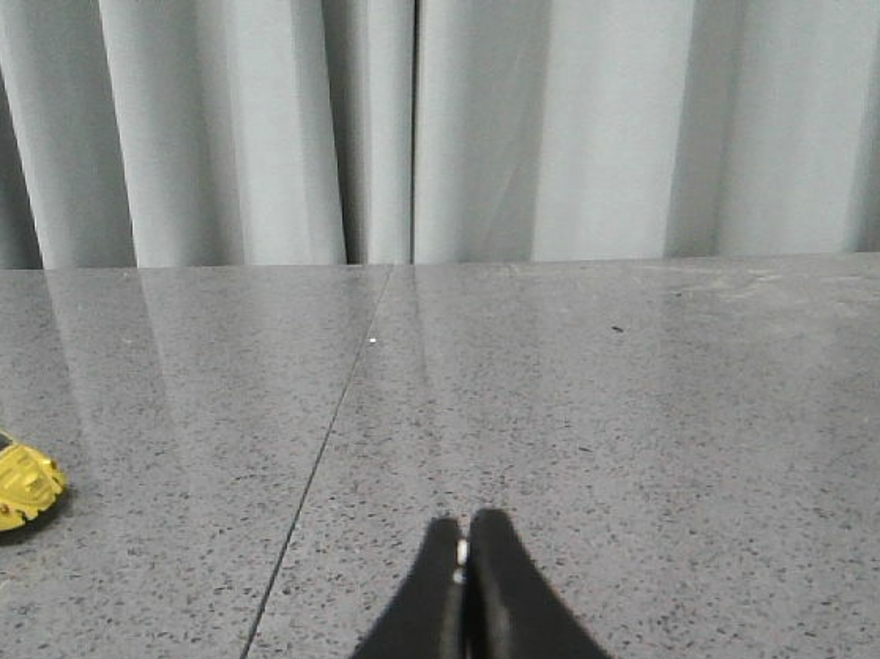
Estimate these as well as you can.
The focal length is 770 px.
> How far do the arm's fingertips sit from the yellow beetle?
Around 10.2 inches.
